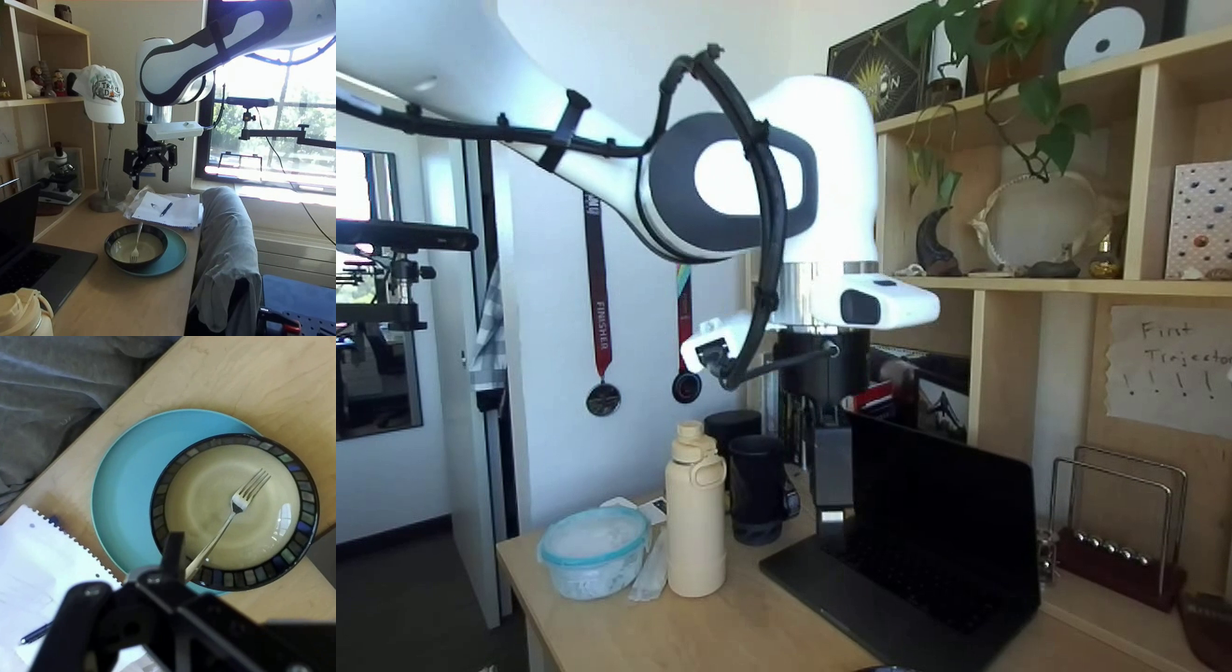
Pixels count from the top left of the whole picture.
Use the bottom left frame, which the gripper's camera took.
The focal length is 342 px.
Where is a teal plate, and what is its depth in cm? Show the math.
Position in the image: (122, 476)
Opposite edges: (102, 545), (208, 410)
Size in the image = √((208 - 102)² + (545 - 410)²) = 172 px
Physical size ≈ 22.2 cm
Depth = focal length · physical size / size in the image = 342 · 22.2 / 172 = 44.1 cm
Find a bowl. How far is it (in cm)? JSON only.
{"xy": [195, 499], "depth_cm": 43.9}
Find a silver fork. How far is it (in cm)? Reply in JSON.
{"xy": [227, 522], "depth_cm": 44.2}
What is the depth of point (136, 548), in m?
0.47
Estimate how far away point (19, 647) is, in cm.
51.2
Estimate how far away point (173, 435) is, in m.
0.42
